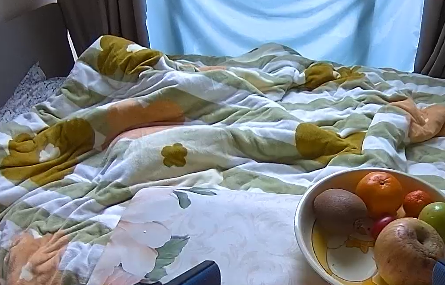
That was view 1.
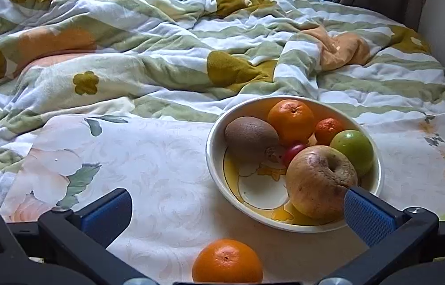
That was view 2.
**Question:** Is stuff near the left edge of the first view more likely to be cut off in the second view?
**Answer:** Yes.

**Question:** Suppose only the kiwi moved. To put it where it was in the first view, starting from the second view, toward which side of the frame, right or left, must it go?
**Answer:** Right.

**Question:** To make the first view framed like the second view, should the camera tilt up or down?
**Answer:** Down.

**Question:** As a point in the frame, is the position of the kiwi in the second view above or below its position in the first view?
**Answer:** Above.

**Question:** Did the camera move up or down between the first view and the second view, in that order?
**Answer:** Down.

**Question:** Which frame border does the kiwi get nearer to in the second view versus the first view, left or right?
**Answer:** Left.

